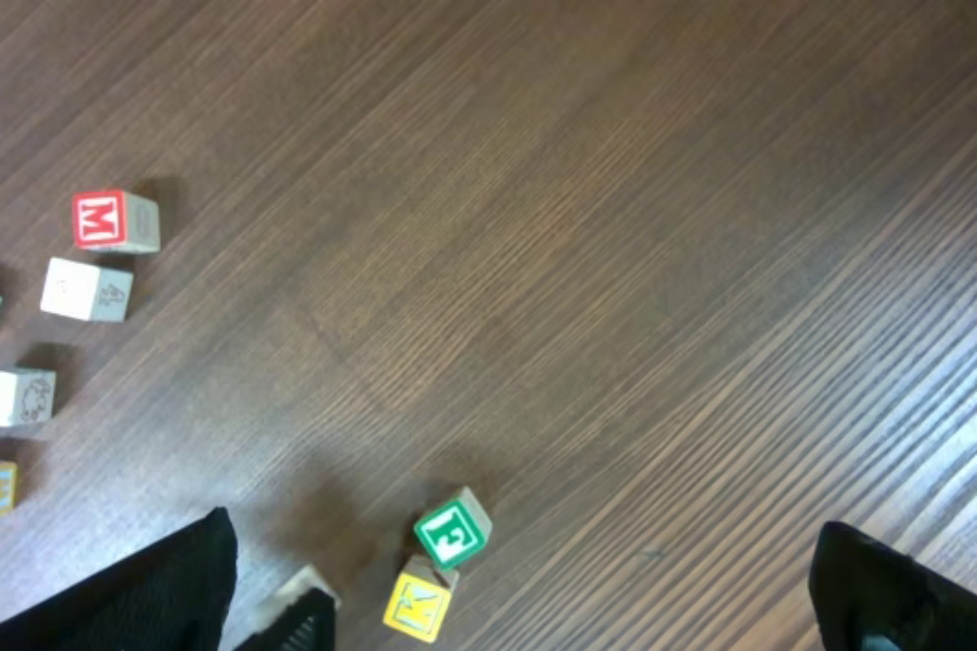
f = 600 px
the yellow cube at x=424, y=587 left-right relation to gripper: Left.
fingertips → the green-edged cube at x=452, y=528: 9.2 inches.
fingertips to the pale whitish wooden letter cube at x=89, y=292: 13.6 inches.
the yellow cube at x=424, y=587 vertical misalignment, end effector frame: Down 7.2 inches.
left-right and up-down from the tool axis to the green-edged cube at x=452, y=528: Left 1.5 inches, then down 6.1 inches.
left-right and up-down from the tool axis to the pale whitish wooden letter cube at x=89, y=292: Left 9.7 inches, then down 1.9 inches.
